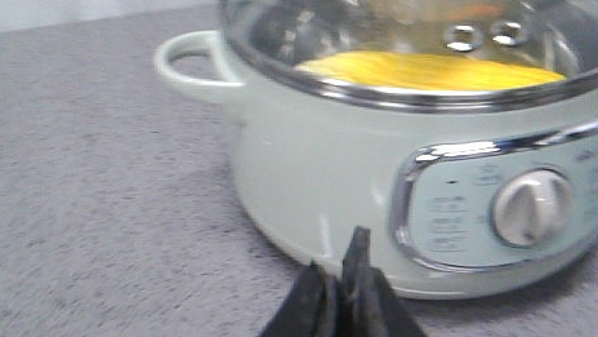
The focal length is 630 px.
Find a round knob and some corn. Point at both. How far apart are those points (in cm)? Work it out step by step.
Round knob: at (534, 203), depth: about 27.9 cm
Corn: at (433, 72), depth: about 38.1 cm
Gap in the image plane: about 7.9 cm
Depth gap = 38.1 - 27.9 = 10.2 cm
Distance = sqrt(gap in the image plane^2 + depth gap^2) = sqrt(7.9^2 + 10.2^2) = 12.9 cm
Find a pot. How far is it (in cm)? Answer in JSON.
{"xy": [482, 189], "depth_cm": 28.0}
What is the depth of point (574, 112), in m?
0.281
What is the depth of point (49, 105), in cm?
54.8
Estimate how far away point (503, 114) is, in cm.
27.0
